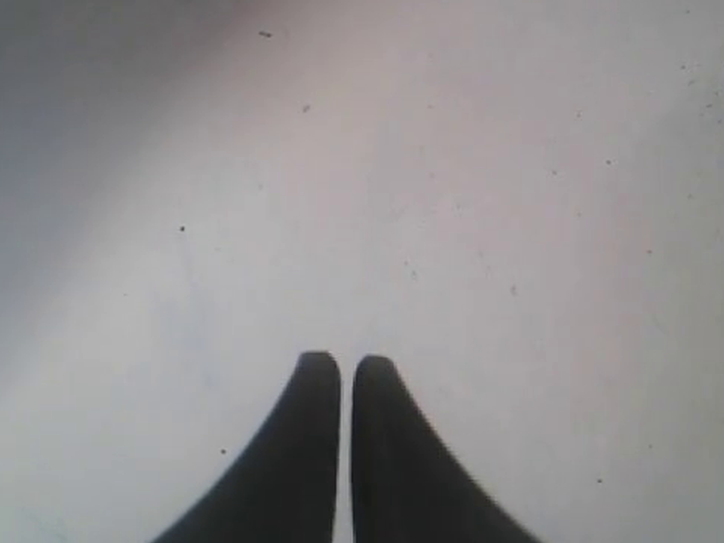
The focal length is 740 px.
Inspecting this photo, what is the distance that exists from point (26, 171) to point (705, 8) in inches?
9.87

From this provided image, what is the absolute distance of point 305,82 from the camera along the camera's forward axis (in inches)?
10.39

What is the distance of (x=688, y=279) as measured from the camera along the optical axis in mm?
232

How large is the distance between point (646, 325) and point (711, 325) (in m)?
0.019

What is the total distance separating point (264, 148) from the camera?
0.837 ft

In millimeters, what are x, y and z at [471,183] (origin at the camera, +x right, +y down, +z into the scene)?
(36, -29, 246)

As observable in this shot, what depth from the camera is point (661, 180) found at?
24.5 cm

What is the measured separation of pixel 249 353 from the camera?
0.228m

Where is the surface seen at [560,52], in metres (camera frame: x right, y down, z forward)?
(0.071, -0.079, 0.267)

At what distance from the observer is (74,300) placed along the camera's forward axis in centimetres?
23.5

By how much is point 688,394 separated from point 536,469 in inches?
2.02

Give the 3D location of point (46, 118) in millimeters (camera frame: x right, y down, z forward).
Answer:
(-111, -54, 258)

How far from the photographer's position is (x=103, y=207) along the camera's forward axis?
0.807ft

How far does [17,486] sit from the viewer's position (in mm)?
214

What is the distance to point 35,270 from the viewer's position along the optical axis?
9.39 inches

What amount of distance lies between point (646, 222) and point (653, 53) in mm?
70

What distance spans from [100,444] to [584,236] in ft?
0.522

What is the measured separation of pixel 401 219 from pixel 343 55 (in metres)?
0.070
